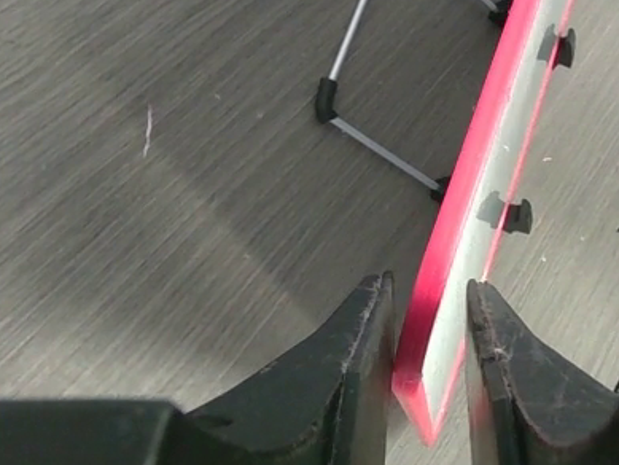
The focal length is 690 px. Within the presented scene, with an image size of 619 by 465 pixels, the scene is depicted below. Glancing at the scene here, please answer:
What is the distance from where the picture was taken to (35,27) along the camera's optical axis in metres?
0.334

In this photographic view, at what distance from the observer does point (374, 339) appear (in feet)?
0.357

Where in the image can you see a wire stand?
(392, 59)

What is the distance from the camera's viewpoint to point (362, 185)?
0.417 metres

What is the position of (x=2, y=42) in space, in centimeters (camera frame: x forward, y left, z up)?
(32.7, 13.3, 8.4)

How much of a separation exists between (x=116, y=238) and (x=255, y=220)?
0.233 ft

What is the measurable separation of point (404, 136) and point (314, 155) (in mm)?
69

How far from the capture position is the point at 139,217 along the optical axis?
1.152ft

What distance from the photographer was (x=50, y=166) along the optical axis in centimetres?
33.4

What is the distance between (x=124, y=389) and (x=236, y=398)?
0.274 metres

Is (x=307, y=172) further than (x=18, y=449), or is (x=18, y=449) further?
(x=307, y=172)

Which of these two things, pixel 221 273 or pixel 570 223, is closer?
pixel 221 273

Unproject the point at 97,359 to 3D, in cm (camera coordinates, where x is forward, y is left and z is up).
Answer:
(33.7, 9.4, -5.7)

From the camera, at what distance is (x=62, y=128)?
0.337 m

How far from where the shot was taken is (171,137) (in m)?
0.362

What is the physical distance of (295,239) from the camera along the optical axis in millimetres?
391

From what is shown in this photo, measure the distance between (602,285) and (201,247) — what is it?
330 mm

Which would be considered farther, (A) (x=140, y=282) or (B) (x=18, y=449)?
(A) (x=140, y=282)
